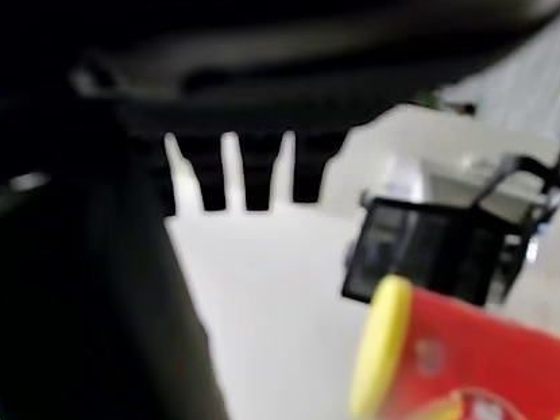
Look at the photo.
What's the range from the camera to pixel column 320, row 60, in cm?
5.7 centimeters.
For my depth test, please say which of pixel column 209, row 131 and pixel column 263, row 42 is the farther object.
Pixel column 209, row 131.
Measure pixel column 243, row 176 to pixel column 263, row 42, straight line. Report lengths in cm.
7.8 centimeters.
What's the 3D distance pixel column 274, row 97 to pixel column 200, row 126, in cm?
1.7 centimeters.
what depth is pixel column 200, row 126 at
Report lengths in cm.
7.5 centimeters.
